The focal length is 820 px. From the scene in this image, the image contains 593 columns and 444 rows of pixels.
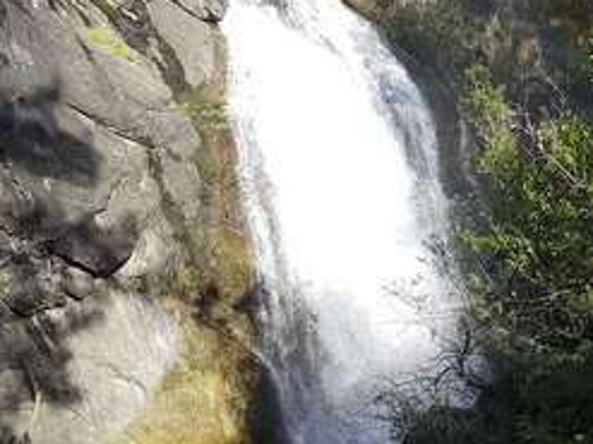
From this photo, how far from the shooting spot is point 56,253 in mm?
12454

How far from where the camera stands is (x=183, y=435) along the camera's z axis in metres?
12.6

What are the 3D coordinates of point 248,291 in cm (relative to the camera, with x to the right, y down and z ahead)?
(-86, 126, 1451)

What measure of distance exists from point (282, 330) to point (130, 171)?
12.3 feet

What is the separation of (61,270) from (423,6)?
42.7ft

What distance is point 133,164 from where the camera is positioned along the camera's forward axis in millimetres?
13945

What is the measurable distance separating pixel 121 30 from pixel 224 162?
10.4 ft

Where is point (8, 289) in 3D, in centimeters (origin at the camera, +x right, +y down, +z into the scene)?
(-420, 99, 1185)

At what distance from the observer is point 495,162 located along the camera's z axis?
755cm

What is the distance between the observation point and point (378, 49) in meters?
19.8

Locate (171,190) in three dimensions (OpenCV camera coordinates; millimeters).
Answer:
(-2165, -497, 14385)

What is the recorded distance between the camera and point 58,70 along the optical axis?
13.7 metres

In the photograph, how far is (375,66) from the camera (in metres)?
19.1

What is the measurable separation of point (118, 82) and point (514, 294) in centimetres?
943

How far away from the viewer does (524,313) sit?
6.85 meters

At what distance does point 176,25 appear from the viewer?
16.7 metres
